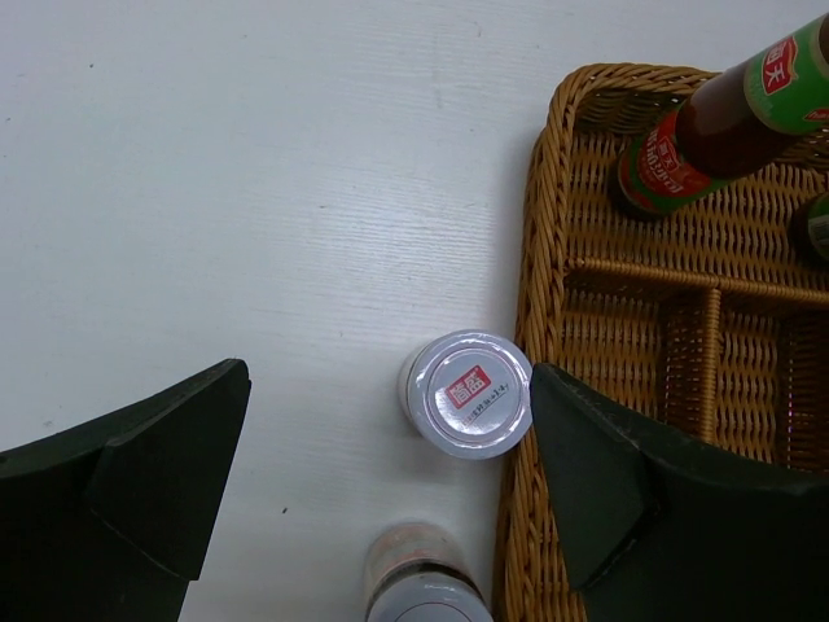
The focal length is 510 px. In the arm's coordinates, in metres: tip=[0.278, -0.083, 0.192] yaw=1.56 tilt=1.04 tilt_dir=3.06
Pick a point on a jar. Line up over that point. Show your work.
Jar: at (464, 382)
Going straight down, the gripper lands at: (366, 385)
Error right in the picture ≈ 0.043 m
Error up in the picture ≈ -0.001 m
Picture right, in the arm's axes = (cos(yaw), sin(yaw)) = (cos(1.56), sin(1.56)) = (0.011, 1.000)
Picture up, in the arm's axes = (-sin(yaw), cos(yaw)) = (-1.000, 0.011)
Move = error right × picture right + error up × picture up = 0.043 × (0.011, 1.000) + (-0.001) × (-1.000, 0.011) = (0.001, 0.043) m
Target = tip + move = (0.278, -0.083) + (0.001, 0.043) = (0.279, -0.040) m
Length of the move = √(0.001² + 0.043²) = 0.043 m
Already lined up (within 0.02 m)? 0.043 ≥ 0.02, so no
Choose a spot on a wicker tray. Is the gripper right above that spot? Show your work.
Wicker tray: at (692, 316)
Going straight down, the gripper lands at: (366, 385)
Error right in the picture ≈ 0.195 m
Error up in the picture ≈ 0.040 m
Picture right, in the arm's axes = (cos(yaw), sin(yaw)) = (cos(1.56), sin(1.56)) = (0.011, 1.000)
Picture up, in the arm's axes = (-sin(yaw), cos(yaw)) = (-1.000, 0.011)
Move = error right × picture right + error up × picture up = 0.195 × (0.011, 1.000) + 0.040 × (-1.000, 0.011) = (-0.038, 0.195) m
Target = tip + move = (0.278, -0.083) + (-0.038, 0.195) = (0.240, 0.112) m
Length of the move = √((-0.038)² + 0.195²) = 0.199 m
Lined up (within 0.02 m)? 0.199 ≥ 0.02, so no
